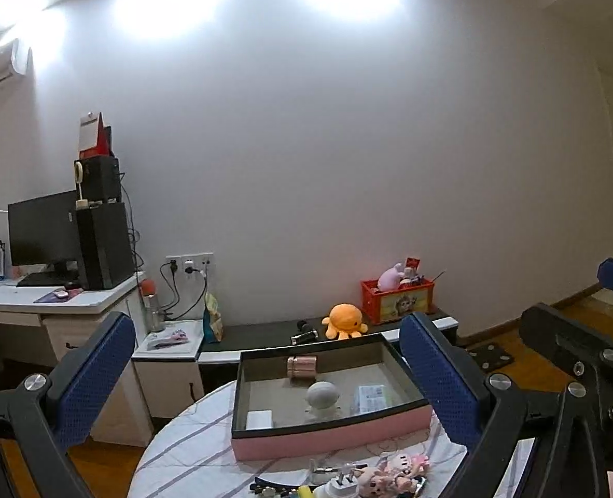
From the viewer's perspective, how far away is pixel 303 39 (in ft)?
4.636

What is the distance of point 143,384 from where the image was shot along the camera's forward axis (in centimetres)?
119.0

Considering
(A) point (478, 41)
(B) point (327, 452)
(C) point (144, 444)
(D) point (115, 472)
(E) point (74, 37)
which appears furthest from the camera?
(A) point (478, 41)

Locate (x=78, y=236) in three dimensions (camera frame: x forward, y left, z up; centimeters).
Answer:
(109.2, 94.7, 3.4)

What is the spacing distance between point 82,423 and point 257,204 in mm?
1485

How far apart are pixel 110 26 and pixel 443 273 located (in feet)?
7.888

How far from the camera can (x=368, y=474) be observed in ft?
0.964

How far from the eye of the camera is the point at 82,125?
1.118 meters

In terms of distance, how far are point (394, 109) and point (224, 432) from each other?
1.618 metres

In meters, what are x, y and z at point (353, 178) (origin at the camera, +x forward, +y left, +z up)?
(1.557, -0.238, 0.349)

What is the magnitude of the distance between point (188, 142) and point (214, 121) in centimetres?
16.6

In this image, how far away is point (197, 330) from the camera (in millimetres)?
1419

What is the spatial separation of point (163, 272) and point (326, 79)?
129.5 cm

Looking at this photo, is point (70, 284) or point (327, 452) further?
point (70, 284)

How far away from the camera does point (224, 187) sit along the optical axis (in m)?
1.478

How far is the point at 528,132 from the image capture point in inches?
66.07

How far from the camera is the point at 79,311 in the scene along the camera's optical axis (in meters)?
0.951

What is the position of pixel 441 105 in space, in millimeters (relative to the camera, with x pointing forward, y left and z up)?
(1569, -789, 784)

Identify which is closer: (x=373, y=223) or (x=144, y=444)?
(x=144, y=444)

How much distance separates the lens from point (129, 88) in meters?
1.328

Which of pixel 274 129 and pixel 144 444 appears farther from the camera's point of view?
pixel 274 129

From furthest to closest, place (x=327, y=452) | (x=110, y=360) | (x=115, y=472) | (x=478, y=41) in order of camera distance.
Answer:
(x=478, y=41) > (x=115, y=472) > (x=327, y=452) > (x=110, y=360)

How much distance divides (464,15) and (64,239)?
2.740 metres
